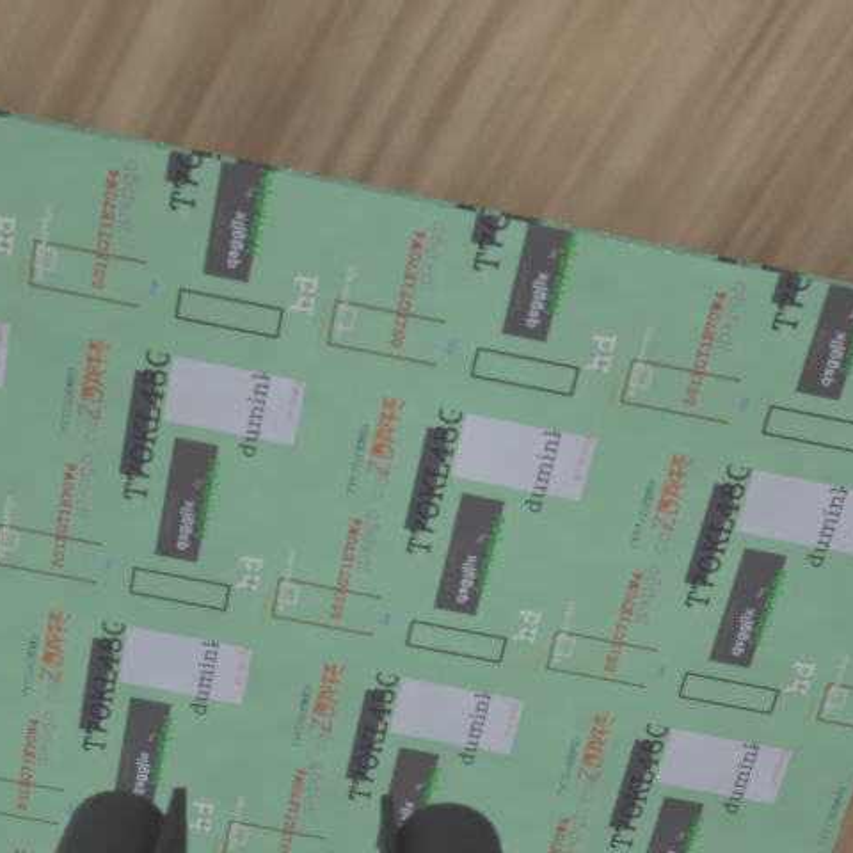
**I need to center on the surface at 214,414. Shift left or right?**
left

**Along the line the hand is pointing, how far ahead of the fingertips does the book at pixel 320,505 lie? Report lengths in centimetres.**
7.3

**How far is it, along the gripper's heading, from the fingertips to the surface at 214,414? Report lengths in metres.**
0.072

